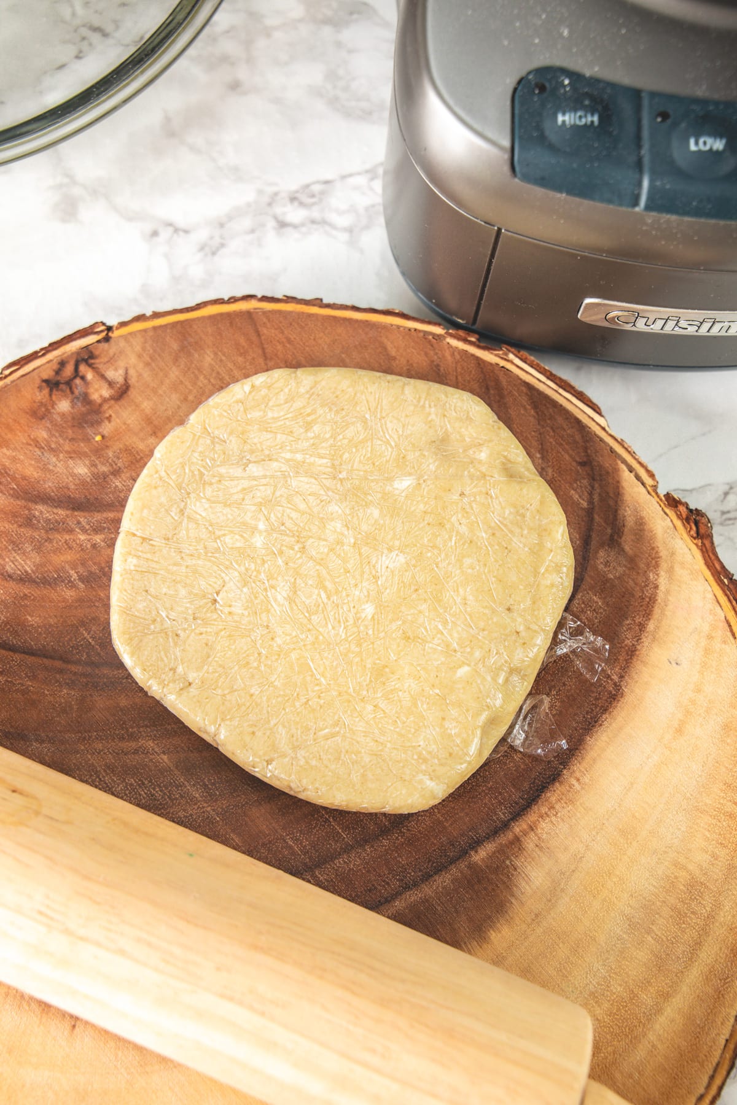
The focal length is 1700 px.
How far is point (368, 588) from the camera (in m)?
0.584
